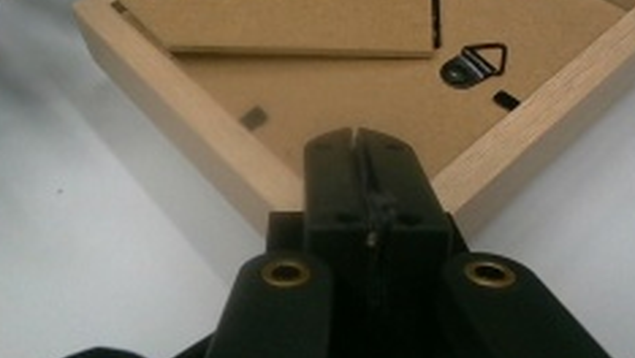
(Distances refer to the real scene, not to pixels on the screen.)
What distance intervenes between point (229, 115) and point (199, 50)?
0.02m

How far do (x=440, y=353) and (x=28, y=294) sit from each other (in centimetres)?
11.4

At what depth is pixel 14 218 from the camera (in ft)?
0.53

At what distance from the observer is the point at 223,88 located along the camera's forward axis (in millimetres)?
148

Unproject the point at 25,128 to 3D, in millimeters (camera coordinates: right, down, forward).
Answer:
(-91, -16, 179)

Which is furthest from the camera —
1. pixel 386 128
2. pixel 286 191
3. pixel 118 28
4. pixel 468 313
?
pixel 118 28

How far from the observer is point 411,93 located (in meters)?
0.14

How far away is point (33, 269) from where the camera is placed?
151 mm

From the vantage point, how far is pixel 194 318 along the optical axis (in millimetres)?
142

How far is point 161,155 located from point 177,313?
50mm

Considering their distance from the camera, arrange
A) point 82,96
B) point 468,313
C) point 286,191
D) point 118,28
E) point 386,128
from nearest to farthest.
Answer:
1. point 468,313
2. point 286,191
3. point 386,128
4. point 118,28
5. point 82,96

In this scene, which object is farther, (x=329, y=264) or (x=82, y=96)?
(x=82, y=96)

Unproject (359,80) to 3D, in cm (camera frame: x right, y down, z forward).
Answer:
(1.0, -2.5, 14.8)

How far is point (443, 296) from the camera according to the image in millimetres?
70

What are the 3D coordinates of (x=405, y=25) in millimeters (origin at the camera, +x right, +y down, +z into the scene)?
(23, -41, 155)

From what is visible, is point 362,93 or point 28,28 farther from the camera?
point 28,28

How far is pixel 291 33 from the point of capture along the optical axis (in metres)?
0.15

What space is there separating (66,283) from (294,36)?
0.09 meters

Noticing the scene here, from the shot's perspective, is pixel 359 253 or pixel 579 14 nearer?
pixel 359 253

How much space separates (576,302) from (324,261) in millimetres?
93

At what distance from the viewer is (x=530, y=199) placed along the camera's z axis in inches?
6.20

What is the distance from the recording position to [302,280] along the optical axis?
7.0 cm

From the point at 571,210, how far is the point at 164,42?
11.5 cm
